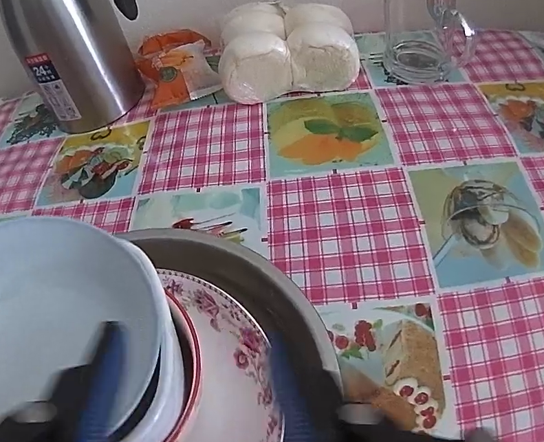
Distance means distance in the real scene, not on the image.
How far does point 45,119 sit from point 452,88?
516 mm

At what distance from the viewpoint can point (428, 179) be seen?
13.81 inches

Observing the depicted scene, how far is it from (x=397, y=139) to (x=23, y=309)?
0.340m

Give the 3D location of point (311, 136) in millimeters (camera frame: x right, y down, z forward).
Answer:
(39, -80, 398)

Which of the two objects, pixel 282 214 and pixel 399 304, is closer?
pixel 399 304

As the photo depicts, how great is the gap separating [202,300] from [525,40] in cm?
54.2

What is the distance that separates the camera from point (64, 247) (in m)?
0.165

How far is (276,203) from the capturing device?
358mm

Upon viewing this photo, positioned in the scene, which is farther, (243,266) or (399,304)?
(399,304)

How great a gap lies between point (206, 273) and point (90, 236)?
99 millimetres

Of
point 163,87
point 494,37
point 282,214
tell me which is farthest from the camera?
point 494,37

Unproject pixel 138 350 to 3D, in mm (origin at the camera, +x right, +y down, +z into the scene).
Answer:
(-47, 48, 143)

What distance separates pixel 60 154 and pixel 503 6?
0.654m

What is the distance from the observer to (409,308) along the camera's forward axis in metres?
0.283

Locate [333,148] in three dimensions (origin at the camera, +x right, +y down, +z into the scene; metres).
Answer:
(0.058, -0.067, 0.386)

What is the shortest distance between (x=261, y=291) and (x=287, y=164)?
168 millimetres

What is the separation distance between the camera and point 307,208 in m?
0.349

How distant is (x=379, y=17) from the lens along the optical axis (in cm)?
53.8

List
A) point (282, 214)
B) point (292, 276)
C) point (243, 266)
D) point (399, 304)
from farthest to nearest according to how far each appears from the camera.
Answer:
point (282, 214) > point (292, 276) > point (399, 304) > point (243, 266)

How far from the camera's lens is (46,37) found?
36.9 centimetres

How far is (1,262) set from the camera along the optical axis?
0.519 feet

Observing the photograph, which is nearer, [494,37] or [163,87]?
[163,87]

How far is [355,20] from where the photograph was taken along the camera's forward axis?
0.542 m
